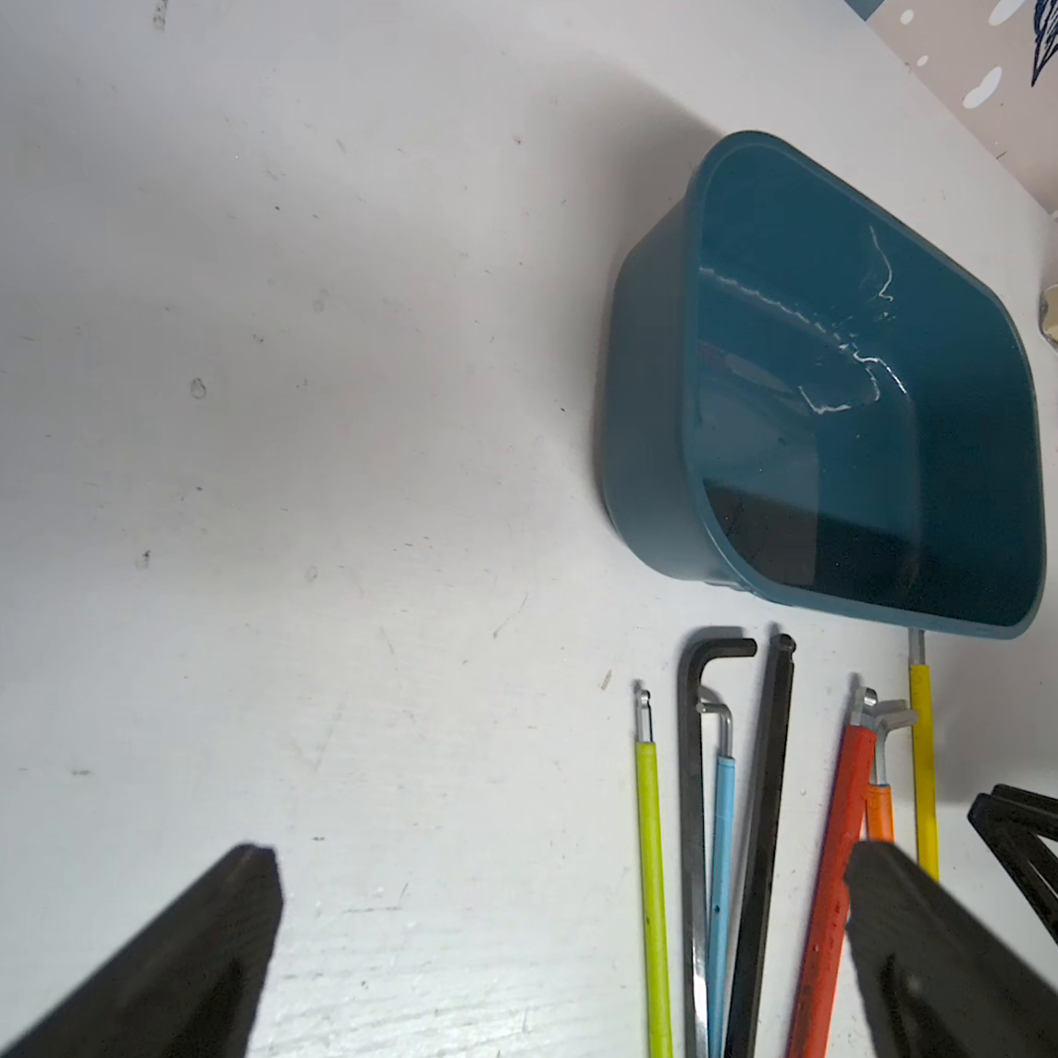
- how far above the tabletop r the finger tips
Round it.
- The drop is 12 centimeters.
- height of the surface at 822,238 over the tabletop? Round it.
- Its height is 4 centimeters.
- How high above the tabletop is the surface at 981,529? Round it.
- Its height is 4 centimeters.
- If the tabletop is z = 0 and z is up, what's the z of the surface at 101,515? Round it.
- It's 0 centimeters up.
